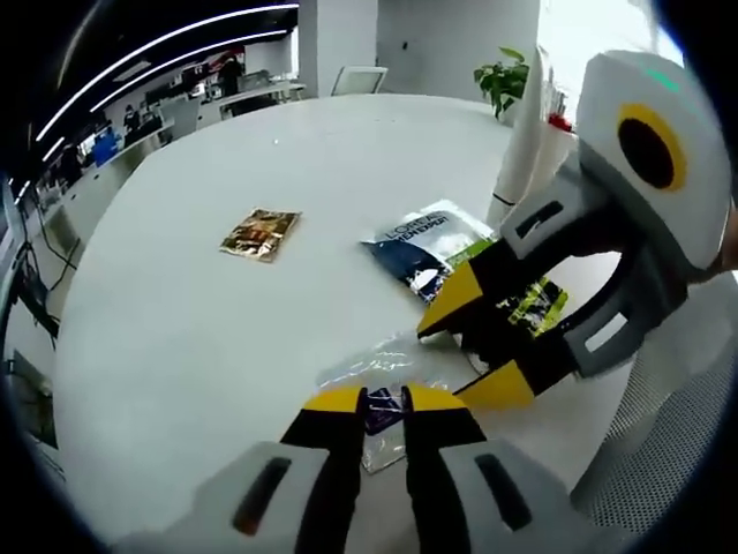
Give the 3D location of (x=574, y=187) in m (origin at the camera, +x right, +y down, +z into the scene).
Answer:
(0.094, -0.041, 0.079)

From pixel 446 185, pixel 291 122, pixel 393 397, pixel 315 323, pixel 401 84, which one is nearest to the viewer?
pixel 393 397

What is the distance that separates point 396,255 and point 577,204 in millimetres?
134

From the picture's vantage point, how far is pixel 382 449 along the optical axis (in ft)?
0.339

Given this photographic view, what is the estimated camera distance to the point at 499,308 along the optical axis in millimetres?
159

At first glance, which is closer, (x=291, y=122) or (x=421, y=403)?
(x=421, y=403)

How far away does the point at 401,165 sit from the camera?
0.312 metres

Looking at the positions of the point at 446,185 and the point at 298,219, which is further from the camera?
the point at 446,185

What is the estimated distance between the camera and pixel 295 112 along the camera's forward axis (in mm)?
591

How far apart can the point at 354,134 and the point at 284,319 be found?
15.42 inches

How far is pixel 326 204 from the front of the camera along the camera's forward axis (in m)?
0.239

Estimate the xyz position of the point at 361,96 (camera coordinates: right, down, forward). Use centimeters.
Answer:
(-5.1, -75.5, 81.9)

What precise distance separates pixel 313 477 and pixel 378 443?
73mm

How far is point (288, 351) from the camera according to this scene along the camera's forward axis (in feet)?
0.454

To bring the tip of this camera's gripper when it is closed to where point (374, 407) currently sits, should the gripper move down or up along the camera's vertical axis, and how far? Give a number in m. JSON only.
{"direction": "down", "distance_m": 0.021}

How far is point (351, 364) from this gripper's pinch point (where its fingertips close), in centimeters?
1.5

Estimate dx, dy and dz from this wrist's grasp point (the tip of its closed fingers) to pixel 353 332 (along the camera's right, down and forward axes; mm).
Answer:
(-10, -15, 25)

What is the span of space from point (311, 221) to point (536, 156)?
21.8 centimetres

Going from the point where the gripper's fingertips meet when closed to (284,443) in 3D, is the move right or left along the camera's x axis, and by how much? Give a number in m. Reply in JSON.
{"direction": "left", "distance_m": 0.025}

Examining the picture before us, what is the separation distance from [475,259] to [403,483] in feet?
0.401

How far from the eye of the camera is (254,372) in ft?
0.416

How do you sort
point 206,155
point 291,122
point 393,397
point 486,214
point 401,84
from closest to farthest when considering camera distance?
1. point 393,397
2. point 486,214
3. point 206,155
4. point 291,122
5. point 401,84

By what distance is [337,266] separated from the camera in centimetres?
18.5

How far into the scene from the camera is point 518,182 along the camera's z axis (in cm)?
18.4

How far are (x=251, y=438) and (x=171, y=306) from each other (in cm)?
13.0

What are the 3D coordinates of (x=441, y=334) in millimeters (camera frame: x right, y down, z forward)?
(43, 37, 149)

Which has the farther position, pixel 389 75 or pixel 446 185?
pixel 389 75
